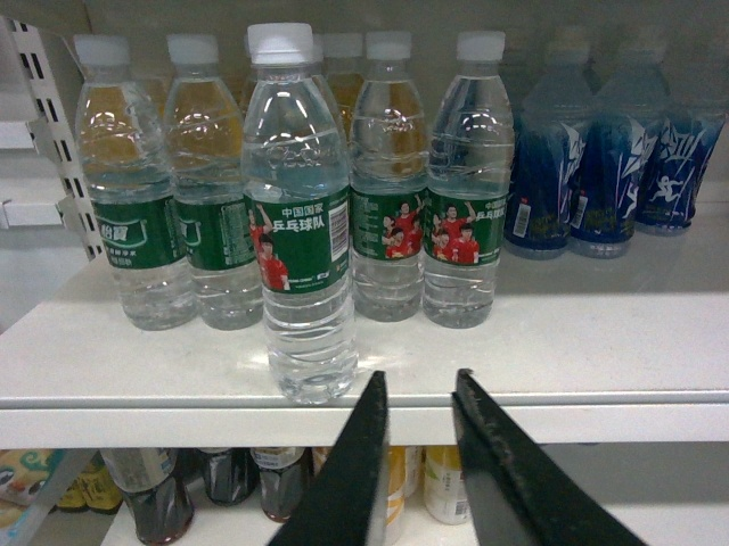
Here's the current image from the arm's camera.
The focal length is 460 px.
> Between the spot at (139, 25) and the white shelf at (547, 340), how far is it?
Roughly 53.7 cm
> How far is the spot at (78, 349) from where the picture was taken?
Roughly 37.3 cm
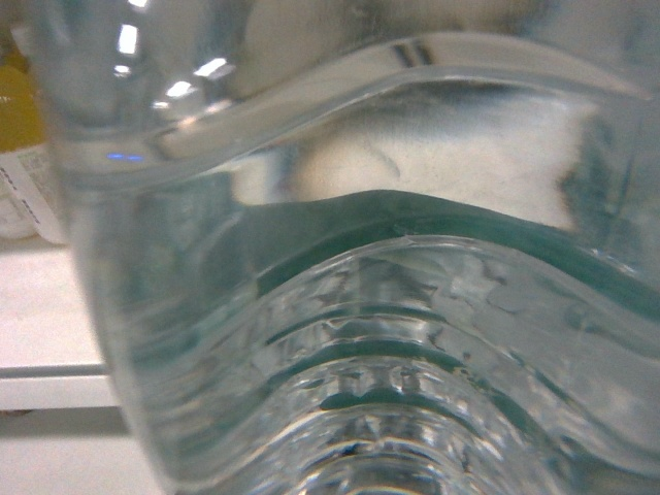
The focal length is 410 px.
> Between the spot at (25, 354) and the spot at (26, 372), how far is it?
Roughly 1.6 cm
> How far is the spot at (8, 260) from where the picture was taken?
Roughly 41.1 cm
